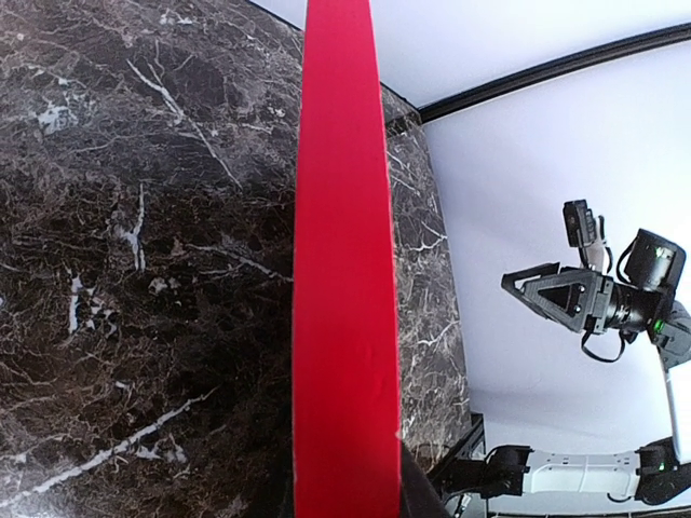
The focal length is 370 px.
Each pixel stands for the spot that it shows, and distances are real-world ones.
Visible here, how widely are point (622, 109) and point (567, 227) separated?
478 mm

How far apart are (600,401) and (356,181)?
0.811 m

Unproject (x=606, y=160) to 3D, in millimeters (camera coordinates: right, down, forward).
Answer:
(558, -207, 605)

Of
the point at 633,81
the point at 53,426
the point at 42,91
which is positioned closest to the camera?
the point at 53,426

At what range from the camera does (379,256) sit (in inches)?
3.13

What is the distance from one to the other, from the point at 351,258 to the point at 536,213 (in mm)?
761

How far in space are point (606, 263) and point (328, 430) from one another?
0.414 meters

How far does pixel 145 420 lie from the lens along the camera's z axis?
0.232 metres

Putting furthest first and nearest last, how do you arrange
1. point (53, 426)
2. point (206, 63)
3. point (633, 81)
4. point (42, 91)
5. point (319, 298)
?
point (633, 81)
point (206, 63)
point (42, 91)
point (53, 426)
point (319, 298)

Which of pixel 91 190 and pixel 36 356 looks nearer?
pixel 36 356

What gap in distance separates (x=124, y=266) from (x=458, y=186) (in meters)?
0.739

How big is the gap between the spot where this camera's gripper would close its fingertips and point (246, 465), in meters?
0.250

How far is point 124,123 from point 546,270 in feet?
1.521

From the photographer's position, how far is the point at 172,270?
278mm

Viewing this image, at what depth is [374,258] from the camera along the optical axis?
0.260 feet

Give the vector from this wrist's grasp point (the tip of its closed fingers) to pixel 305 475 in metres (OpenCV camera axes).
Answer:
(-0.009, -0.011, -0.027)

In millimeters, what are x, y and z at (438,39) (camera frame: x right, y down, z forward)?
(187, -403, 575)

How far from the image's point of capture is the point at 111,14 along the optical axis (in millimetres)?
250

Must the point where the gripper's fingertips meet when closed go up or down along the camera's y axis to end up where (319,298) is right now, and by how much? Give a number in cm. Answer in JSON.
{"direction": "up", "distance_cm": 4.6}

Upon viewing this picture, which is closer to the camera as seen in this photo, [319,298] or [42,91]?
[319,298]

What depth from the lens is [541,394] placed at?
26.66 inches

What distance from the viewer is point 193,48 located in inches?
12.83

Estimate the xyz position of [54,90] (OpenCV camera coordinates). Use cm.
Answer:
(-22.0, -13.3, 21.0)

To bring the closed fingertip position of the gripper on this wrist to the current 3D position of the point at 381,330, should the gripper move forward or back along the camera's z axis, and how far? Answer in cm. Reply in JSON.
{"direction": "back", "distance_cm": 1.8}

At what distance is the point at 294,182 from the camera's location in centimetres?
41.1

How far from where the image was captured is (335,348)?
7.3 centimetres
